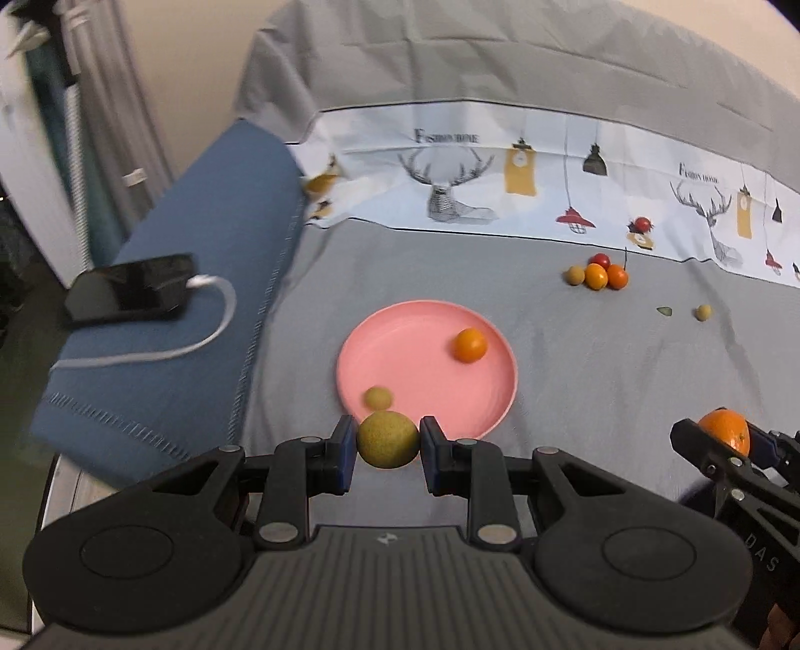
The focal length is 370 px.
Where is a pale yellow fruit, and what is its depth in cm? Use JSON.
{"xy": [387, 438], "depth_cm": 12.7}
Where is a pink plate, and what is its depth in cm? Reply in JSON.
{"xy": [398, 348], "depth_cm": 44.4}
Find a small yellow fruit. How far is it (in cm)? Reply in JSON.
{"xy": [573, 276], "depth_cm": 50.7}
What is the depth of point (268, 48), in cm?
50.0
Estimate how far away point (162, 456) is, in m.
0.244
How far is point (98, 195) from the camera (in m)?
0.594
